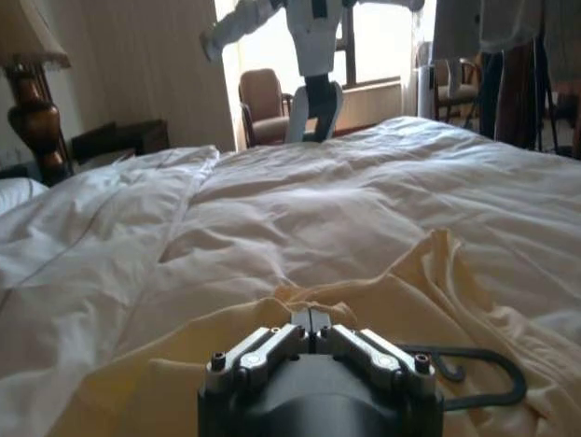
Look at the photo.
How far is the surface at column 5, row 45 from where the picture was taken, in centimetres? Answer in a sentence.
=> From the lens, the surface at column 5, row 45 is about 141.9 centimetres away.
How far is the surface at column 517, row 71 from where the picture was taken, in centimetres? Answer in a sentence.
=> From the lens, the surface at column 517, row 71 is about 106.4 centimetres away.
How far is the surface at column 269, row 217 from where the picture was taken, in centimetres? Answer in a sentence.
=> From the lens, the surface at column 269, row 217 is about 74.2 centimetres away.
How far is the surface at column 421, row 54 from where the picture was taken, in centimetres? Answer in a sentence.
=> From the lens, the surface at column 421, row 54 is about 383.7 centimetres away.
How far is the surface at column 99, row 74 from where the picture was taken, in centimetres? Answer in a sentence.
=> From the lens, the surface at column 99, row 74 is about 284.0 centimetres away.
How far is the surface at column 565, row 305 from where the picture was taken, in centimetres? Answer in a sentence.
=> From the lens, the surface at column 565, row 305 is about 38.9 centimetres away.
